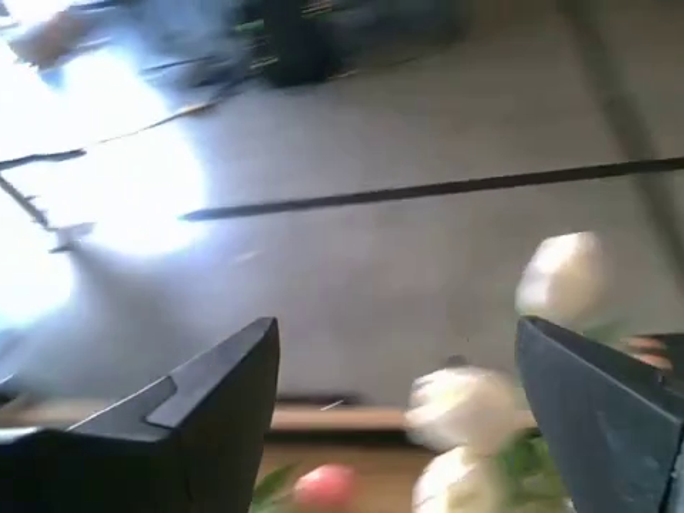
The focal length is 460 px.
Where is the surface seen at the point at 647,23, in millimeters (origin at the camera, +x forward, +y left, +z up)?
(2412, -1657, 1264)

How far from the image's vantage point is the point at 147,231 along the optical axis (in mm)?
2303

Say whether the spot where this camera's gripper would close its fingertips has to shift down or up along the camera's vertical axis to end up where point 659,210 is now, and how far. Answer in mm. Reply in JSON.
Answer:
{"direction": "up", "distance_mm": 188}

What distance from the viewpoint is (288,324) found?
67.70 inches

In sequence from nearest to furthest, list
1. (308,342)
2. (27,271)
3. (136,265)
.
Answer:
(308,342)
(136,265)
(27,271)

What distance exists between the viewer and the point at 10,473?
0.04 m

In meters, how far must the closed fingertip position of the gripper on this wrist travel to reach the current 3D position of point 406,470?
0.41

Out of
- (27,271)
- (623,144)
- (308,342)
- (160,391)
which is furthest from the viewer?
(27,271)

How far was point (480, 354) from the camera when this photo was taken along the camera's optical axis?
1.44m

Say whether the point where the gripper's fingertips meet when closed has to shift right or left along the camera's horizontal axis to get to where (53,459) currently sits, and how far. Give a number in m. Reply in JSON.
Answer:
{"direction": "left", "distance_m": 0.039}

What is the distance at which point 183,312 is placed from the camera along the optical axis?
189.4cm

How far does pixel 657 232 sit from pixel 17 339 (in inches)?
101.75

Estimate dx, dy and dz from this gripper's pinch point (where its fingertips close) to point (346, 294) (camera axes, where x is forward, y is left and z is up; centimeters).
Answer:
(163.0, -0.5, -12.3)

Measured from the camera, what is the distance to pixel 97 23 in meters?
3.68

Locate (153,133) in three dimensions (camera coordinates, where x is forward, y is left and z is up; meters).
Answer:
(2.929, 1.171, 0.766)

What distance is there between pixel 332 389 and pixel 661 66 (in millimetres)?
2189

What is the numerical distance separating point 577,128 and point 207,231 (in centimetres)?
175.1

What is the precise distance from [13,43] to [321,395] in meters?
3.70

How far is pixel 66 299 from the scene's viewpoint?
6.973 feet

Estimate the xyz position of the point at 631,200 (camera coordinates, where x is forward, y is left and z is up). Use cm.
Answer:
(168.7, -109.5, 21.2)

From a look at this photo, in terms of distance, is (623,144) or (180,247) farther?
(180,247)

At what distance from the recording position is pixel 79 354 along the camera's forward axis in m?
1.89

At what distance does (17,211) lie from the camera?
2334 millimetres

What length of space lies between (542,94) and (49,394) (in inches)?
99.54

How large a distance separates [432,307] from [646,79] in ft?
5.31

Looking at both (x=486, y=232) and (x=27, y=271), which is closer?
(x=486, y=232)

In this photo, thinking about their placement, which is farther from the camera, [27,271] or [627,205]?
[27,271]
